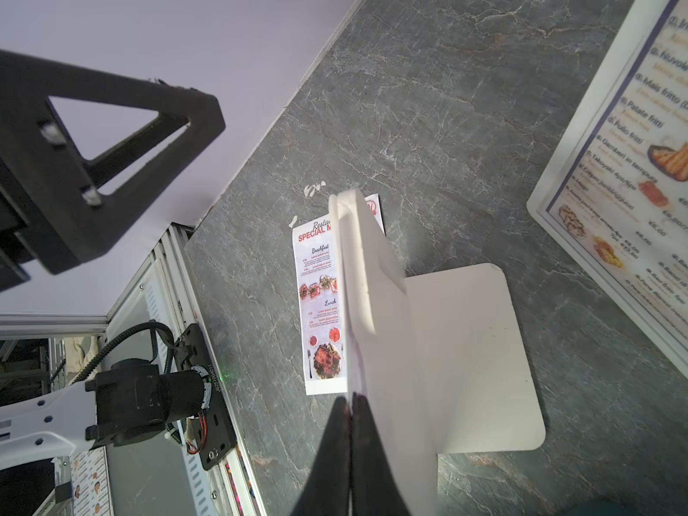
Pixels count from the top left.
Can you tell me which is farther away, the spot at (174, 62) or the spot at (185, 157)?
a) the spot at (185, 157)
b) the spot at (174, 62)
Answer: b) the spot at (174, 62)
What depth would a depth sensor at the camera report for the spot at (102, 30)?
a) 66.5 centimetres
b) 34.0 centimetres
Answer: b) 34.0 centimetres
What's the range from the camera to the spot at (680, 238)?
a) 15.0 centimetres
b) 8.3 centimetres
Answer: a) 15.0 centimetres
